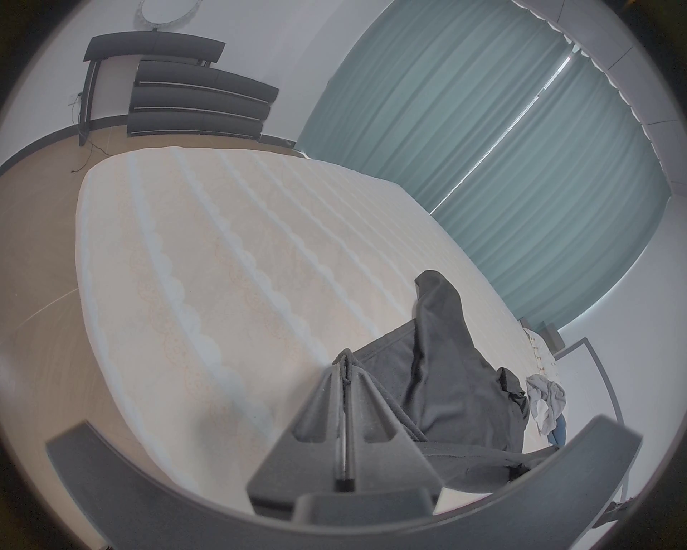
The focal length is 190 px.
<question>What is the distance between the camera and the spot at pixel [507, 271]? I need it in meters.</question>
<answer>1.234m, roughly.</answer>
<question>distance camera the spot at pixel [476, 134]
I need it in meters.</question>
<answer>Approximately 0.993m.</answer>
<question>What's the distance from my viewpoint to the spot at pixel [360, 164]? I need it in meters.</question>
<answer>Estimated at 1.582m.</answer>
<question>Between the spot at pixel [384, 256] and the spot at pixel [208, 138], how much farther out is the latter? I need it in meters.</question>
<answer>My estimate is 0.709m.</answer>
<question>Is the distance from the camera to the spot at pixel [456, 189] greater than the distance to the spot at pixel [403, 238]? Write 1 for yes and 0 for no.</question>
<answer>1</answer>
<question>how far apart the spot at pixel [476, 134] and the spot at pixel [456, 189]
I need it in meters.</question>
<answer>Close to 0.471m.</answer>
